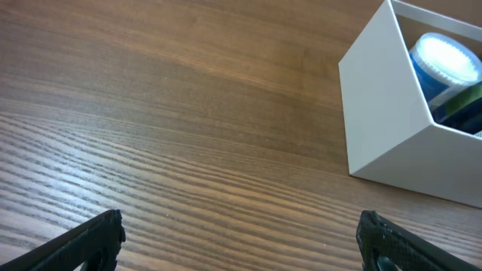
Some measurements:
measured fingertip distance to the jar located at (448, 61):
32 cm.
